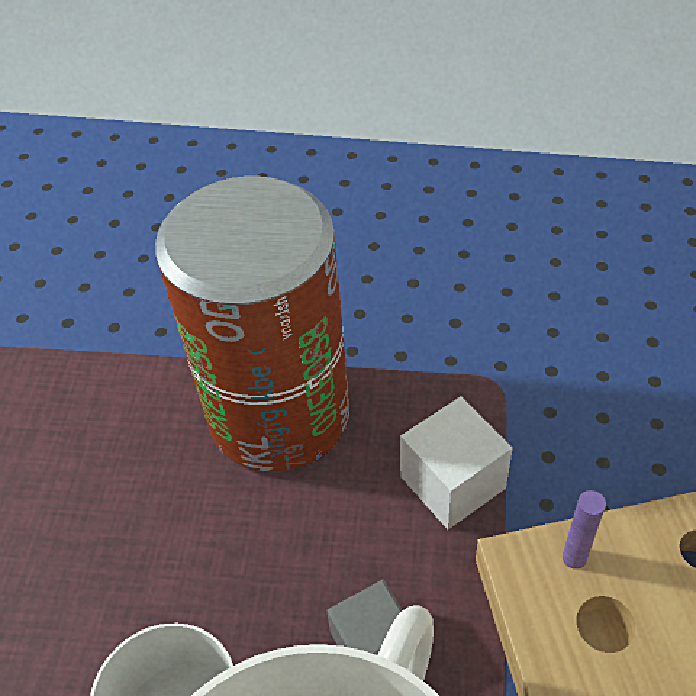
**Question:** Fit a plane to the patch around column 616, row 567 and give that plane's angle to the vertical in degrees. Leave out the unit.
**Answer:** 90

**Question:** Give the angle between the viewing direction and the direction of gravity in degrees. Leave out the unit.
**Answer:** 39

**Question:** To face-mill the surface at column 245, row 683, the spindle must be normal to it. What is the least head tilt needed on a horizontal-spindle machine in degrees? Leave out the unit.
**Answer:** 1

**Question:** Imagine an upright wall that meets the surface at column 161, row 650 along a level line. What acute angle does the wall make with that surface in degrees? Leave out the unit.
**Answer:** 0

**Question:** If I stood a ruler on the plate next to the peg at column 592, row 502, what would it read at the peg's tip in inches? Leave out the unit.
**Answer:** 2

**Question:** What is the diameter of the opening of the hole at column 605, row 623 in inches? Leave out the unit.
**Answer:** 1

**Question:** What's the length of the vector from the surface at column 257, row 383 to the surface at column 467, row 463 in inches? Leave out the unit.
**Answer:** 4

